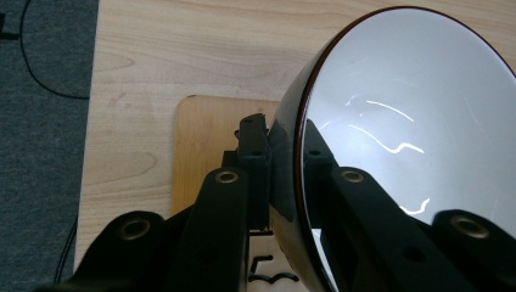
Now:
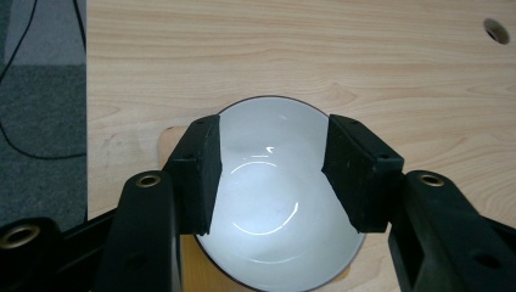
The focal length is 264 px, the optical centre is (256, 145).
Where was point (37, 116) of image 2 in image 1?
[60, 50]
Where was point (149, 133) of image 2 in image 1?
[166, 98]
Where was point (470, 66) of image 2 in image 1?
out of view
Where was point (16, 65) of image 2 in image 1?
out of view
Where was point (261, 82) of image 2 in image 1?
[311, 53]
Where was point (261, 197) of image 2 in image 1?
hidden
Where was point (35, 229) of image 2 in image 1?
on the gripper
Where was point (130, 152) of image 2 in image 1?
[141, 119]
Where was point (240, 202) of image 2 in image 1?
hidden
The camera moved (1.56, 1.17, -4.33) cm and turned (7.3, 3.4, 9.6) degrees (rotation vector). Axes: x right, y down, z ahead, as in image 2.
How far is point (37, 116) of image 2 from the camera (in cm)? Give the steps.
Match in image 1: (60, 50)
Lens distortion: small
Corrected for the turn = (60, 50) rotated by (-7.3, -3.4, -9.6) degrees = (30, 118)
Parallax in x = 30 − 37 = -7 px, too small to triangulate
Estimated depth ≈ 92.1 cm
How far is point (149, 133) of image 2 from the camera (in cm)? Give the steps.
Match in image 1: (166, 98)
Lens distortion: small
Corrected for the turn = (166, 98) rotated by (-7.3, -3.4, -9.6) degrees = (145, 148)
Parallax in y = 148 − 133 = 15 px
Pixels from centre = 148 − 145 = 3 px
Depth = (focal length × move down − pixels from centre × move ahead) / parallax = (264 × 1.17 − 3 × (-4.33)) / 15 = (308.88 − (-12.99)) / 15 = 321.87 / 15 = 21.5 cm
